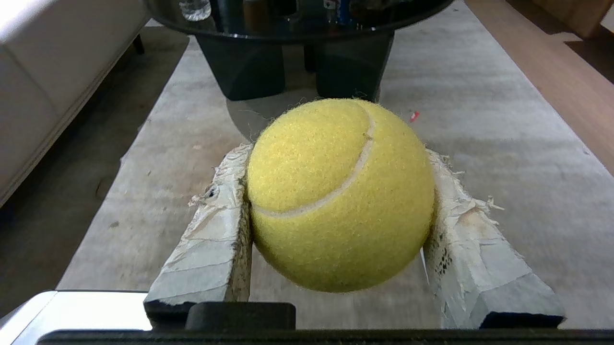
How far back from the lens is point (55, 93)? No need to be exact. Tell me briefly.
Judging by eye, point (55, 93) is 36 in from the camera.
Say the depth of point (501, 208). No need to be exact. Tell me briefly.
The z-distance from the camera to point (501, 208) is 34 in.
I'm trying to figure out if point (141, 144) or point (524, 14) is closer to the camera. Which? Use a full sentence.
Checking point (141, 144) against point (524, 14), the one with less depth is point (141, 144).
